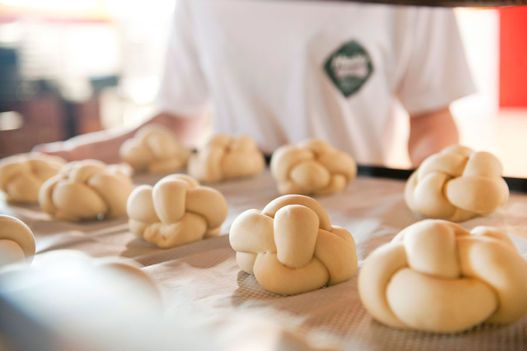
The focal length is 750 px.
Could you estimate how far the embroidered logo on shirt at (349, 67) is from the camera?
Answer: 1.008 meters
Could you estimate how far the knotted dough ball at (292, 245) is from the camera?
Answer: 0.600 meters
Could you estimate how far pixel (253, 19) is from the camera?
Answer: 1.046 meters
